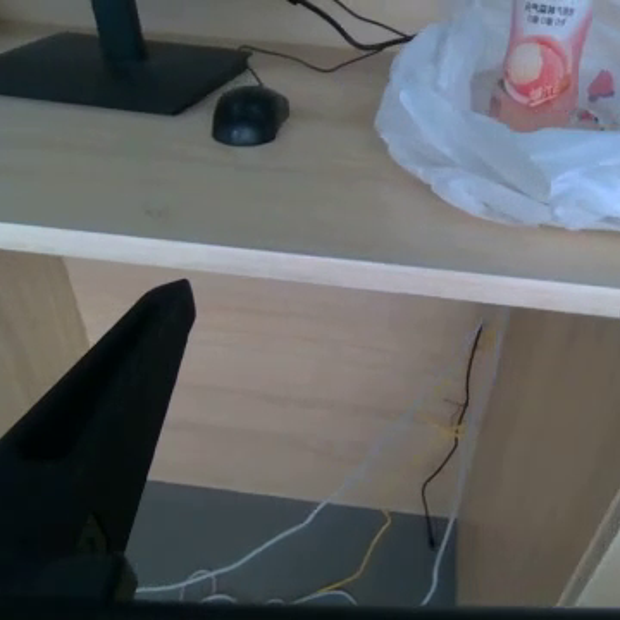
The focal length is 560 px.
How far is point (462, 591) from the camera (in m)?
1.023
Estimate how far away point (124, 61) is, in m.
0.538
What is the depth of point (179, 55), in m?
0.563
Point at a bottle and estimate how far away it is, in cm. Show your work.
Location: (534, 102)
Edge pixels: (507, 57), (578, 69)
Apparent size = √((578 - 507)² + (69 - 57)²) = 72 px
Actual size ≈ 5.3 cm
Depth = focal length × actual size / apparent size = 560 × 5.3 / 72 = 41.2 cm
